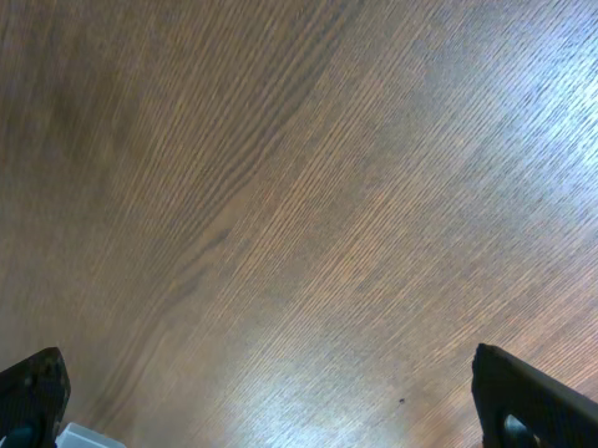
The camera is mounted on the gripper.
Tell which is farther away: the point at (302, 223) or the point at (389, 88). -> point at (302, 223)
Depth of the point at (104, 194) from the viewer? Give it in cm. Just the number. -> 26.2
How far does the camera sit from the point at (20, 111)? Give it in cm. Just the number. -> 23.8
